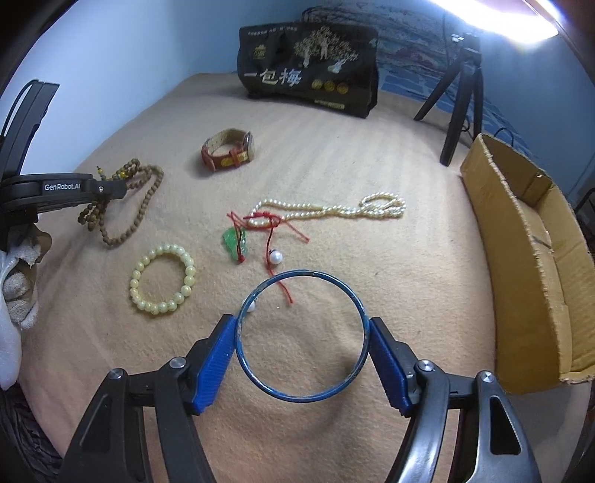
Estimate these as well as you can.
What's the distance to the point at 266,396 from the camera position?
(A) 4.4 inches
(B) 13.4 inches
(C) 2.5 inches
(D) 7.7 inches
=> A
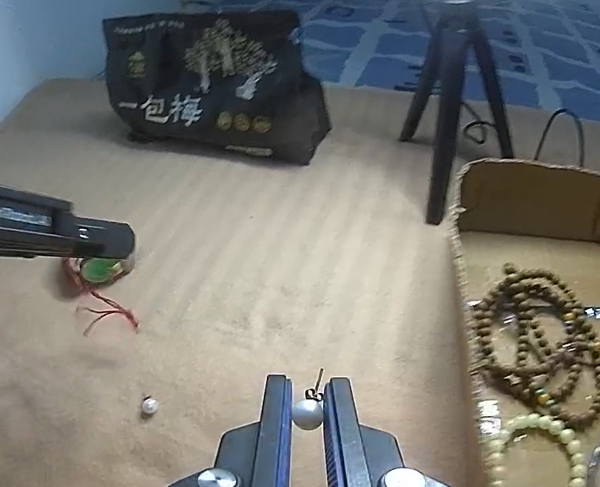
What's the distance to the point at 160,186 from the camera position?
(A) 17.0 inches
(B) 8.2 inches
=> A
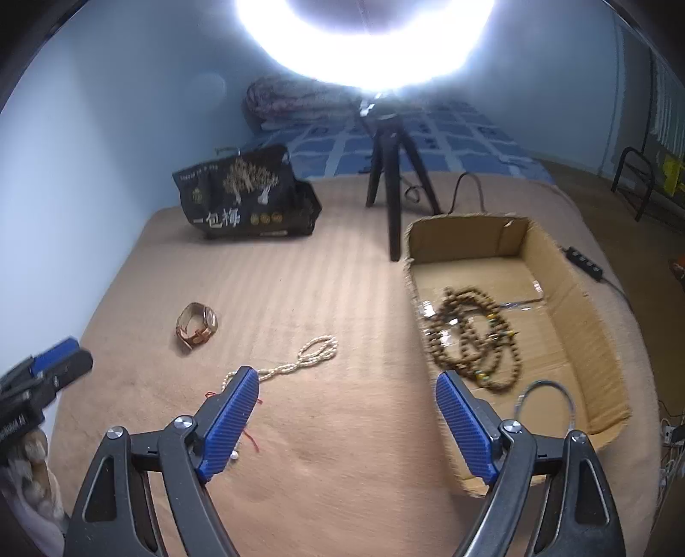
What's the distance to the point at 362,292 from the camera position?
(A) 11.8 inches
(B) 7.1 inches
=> A
